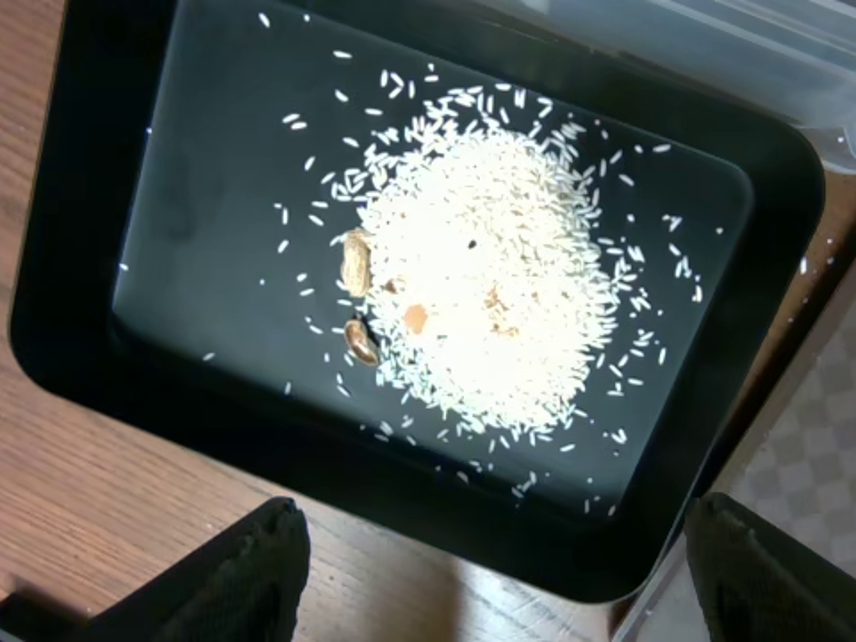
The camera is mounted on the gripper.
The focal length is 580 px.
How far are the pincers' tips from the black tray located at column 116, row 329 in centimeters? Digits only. 24.7
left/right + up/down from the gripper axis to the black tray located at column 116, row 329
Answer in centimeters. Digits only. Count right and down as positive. -17.4, 4.9
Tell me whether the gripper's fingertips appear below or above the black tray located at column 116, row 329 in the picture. below
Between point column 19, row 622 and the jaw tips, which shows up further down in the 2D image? point column 19, row 622
